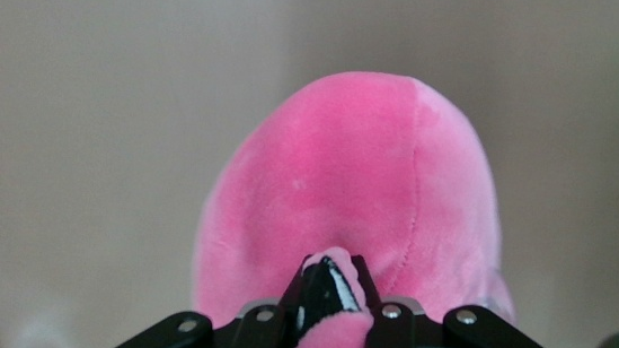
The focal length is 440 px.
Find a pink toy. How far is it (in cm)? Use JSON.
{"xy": [367, 166], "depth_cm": 17.5}
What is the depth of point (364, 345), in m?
0.102
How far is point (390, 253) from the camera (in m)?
0.159
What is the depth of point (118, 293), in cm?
59.5
